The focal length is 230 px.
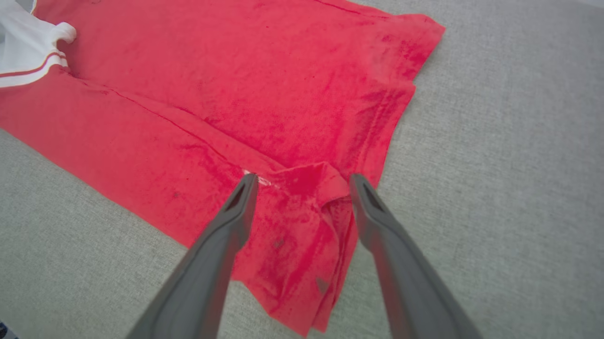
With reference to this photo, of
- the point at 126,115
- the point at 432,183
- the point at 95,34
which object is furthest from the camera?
the point at 95,34

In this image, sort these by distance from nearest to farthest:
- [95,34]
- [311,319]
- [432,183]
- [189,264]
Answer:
[189,264] < [311,319] < [432,183] < [95,34]

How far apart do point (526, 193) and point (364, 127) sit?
0.113 m

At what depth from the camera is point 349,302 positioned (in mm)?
132

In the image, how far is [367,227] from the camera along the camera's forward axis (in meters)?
0.083

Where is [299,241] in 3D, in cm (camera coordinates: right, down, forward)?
(0.0, 4.6, 14.0)

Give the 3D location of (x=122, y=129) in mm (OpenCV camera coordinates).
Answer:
(-139, -29, 177)

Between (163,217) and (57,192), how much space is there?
4.00 inches

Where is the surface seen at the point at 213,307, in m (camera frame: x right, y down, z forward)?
(-0.023, 0.038, 0.061)

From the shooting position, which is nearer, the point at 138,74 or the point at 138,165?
the point at 138,165

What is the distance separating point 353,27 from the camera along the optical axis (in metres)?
0.195

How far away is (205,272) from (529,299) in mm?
176

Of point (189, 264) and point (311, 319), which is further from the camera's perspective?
point (311, 319)

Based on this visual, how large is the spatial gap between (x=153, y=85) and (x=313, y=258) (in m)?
0.188

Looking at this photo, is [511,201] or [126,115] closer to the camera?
[511,201]

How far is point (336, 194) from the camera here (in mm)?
138

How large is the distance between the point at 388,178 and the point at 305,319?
0.320 ft

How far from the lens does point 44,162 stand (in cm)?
18.4

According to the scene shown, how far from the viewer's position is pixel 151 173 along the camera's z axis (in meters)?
0.164

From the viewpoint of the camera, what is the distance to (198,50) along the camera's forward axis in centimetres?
20.1

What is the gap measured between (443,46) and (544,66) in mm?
83

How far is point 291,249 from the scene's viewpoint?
140 mm

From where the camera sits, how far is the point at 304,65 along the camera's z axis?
0.607 feet
